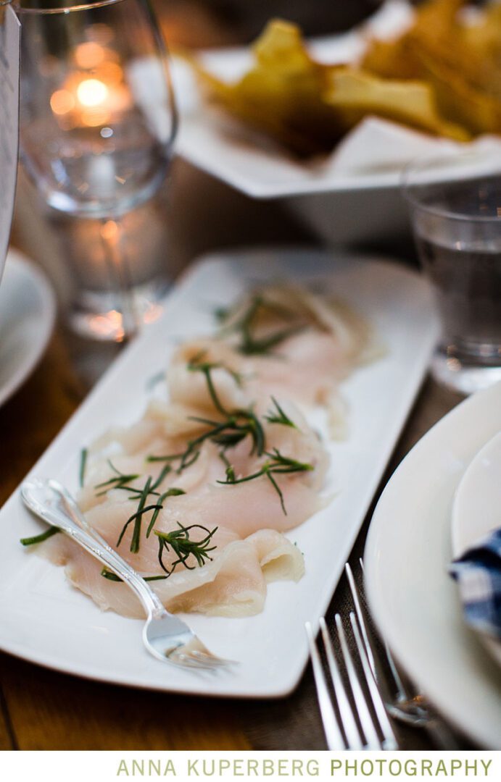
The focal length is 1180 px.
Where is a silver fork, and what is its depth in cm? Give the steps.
Pixel: (159, 619)
Edge pixels: (30, 480), (212, 670)
Size in the image = sqrt((212 - 30)^2 + (670 - 480)^2) = 263 px
Actual size: about 12.2 cm
Depth = focal length * actual size / size in the image = 1180 * 12.2 / 263 = 54.7 cm
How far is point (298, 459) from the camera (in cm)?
62.0
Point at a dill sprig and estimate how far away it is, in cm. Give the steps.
Pixel: (271, 471)
Edge pixels: (217, 481), (312, 465)
Size in the image = sqrt((312 - 217)^2 + (481 - 465)^2) = 96 px
Actual size: about 5.0 cm
Depth = focal length * actual size / size in the image = 1180 * 5.0 / 96 = 61.5 cm
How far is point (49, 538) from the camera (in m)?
0.587
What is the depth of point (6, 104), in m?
0.546
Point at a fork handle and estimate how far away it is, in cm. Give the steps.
Pixel: (87, 539)
Edge pixels: (26, 482), (165, 612)
Size in the image = sqrt((165 - 26)^2 + (612 - 482)^2) = 190 px
Actual size: about 9.3 cm
Depth = focal length * actual size / size in the image = 1180 * 9.3 / 190 = 57.8 cm
